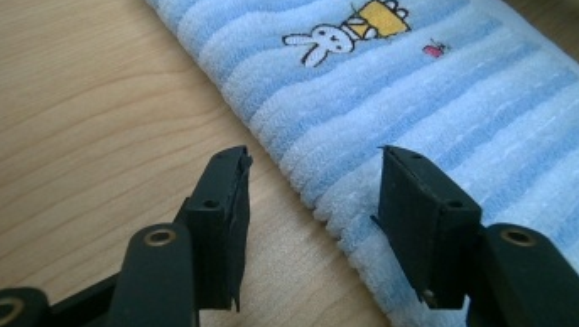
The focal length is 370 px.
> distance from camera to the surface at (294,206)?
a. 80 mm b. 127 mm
b. 127 mm
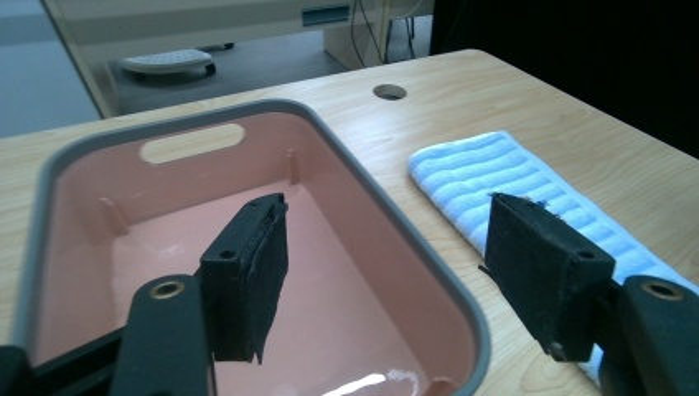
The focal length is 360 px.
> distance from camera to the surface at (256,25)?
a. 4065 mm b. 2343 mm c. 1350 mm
c. 1350 mm
